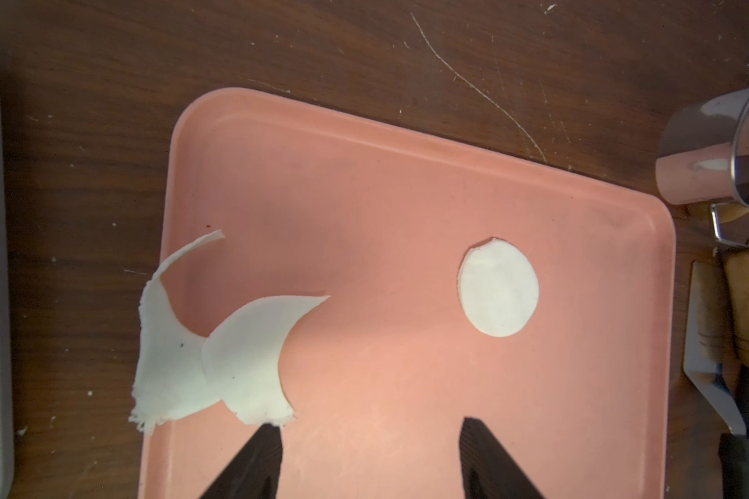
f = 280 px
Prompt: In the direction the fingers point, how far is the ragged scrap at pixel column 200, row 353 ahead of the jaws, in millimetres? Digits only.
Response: 46

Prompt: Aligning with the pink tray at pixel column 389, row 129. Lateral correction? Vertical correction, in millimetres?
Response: right 21 / up 81

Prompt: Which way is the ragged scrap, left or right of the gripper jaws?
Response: left

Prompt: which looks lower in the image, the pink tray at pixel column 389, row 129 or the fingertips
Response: the fingertips

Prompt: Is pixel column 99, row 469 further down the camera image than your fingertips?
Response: yes

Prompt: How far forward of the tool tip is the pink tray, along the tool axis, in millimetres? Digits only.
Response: 135

